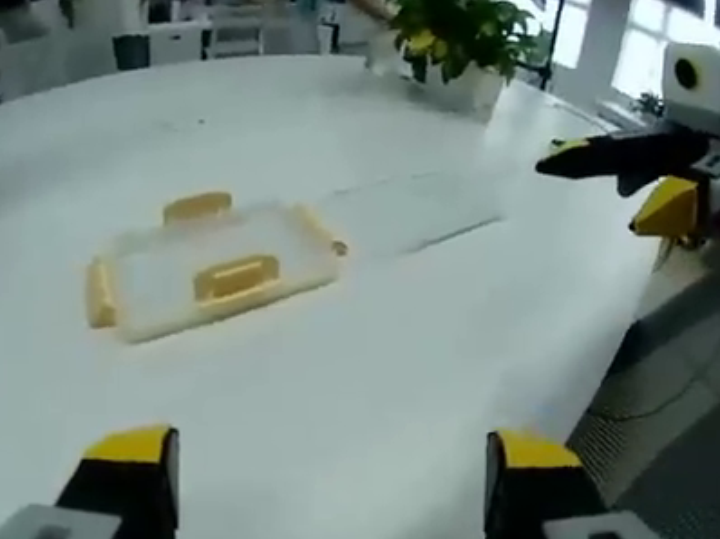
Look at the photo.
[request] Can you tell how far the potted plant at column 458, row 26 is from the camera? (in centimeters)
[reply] 66.9
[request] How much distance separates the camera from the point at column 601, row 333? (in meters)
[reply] 0.296
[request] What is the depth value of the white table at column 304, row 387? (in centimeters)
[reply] 21.6
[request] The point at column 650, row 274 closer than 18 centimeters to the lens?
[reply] no
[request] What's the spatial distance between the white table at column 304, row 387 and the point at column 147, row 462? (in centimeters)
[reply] 14.0
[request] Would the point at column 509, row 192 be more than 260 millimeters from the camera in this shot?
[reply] yes
